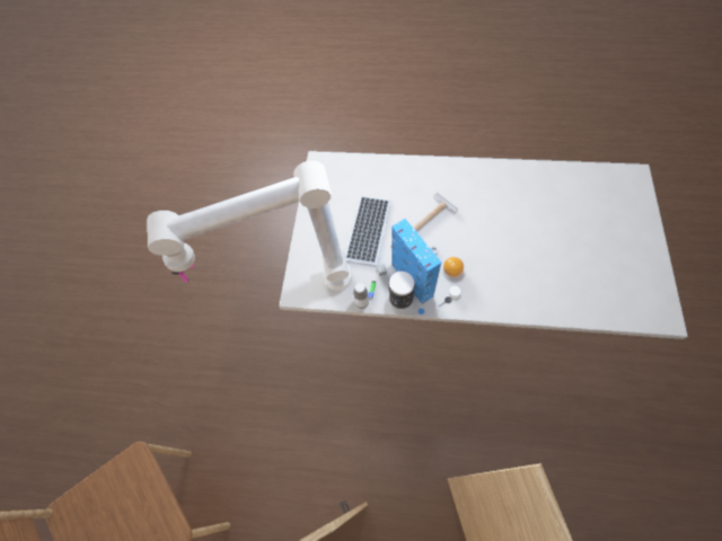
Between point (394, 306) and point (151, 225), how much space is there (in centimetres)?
82.5

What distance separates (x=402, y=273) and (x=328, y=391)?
1010 millimetres

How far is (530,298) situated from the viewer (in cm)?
158.3

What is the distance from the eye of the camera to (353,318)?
241.8 cm

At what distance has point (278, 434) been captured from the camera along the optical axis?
217.7 cm

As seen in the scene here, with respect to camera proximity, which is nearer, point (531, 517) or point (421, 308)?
point (531, 517)

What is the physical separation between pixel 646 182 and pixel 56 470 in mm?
2956

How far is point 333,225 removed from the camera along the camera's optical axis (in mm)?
1315

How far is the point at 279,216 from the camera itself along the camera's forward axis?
2736 mm

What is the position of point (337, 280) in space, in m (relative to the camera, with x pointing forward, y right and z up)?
(1.577, -0.082, -0.034)

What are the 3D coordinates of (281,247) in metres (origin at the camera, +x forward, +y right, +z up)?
(2.640, -0.472, 0.137)

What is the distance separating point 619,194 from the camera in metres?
1.749

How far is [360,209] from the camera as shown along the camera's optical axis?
1771mm

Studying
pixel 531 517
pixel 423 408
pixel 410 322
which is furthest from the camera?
pixel 410 322

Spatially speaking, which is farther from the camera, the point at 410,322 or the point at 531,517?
the point at 410,322

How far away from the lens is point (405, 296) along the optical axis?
58.64 inches

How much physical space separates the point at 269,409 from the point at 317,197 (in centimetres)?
145.5

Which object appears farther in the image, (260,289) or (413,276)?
(260,289)

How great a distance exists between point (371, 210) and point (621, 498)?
168.5 cm

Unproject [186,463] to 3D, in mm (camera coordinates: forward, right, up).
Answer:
(2143, -839, -931)

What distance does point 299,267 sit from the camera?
1.691 meters

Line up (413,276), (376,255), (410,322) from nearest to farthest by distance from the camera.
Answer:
1. (413,276)
2. (376,255)
3. (410,322)

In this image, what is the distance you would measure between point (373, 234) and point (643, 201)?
105.6cm
